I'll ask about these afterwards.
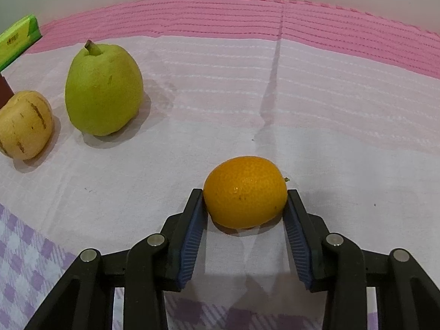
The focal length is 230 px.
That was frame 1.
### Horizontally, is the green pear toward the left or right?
left

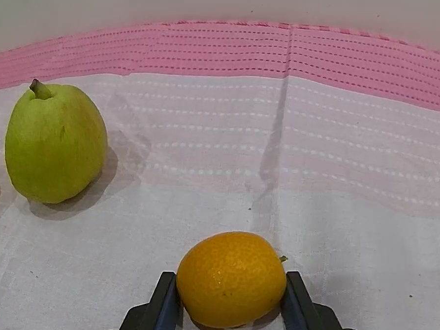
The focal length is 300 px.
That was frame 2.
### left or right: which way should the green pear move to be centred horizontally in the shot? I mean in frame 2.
right

